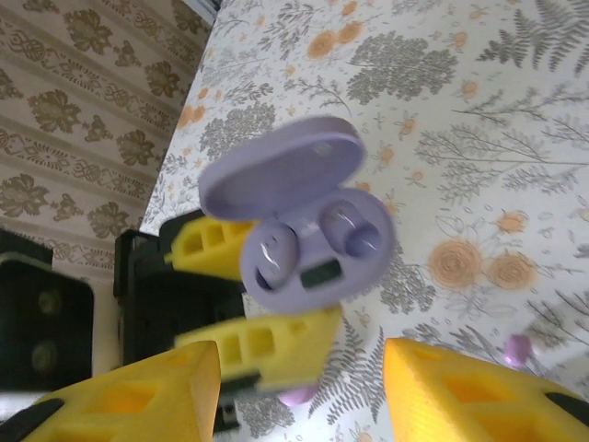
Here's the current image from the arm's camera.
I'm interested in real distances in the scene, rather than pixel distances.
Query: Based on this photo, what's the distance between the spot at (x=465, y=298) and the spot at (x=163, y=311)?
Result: 0.231 meters.
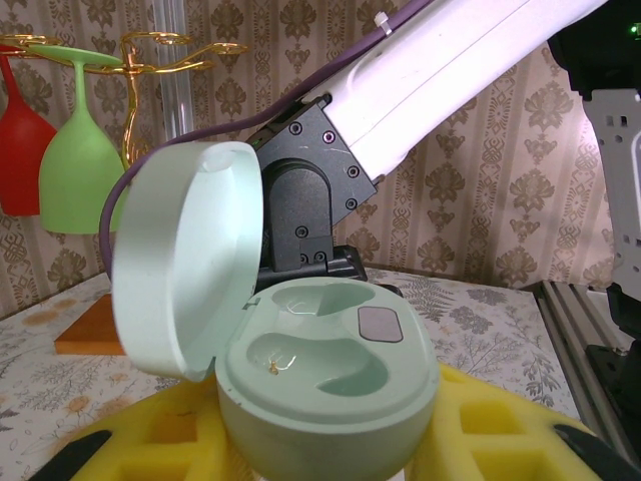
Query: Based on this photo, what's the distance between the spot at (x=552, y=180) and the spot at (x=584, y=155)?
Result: 0.057 meters.
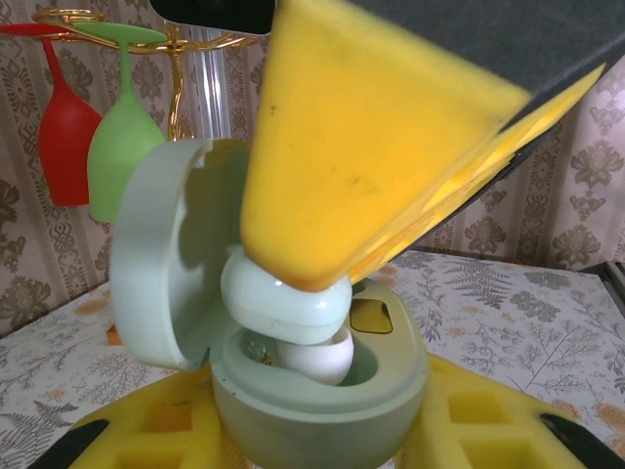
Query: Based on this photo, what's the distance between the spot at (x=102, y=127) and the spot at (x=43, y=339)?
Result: 0.283 meters.
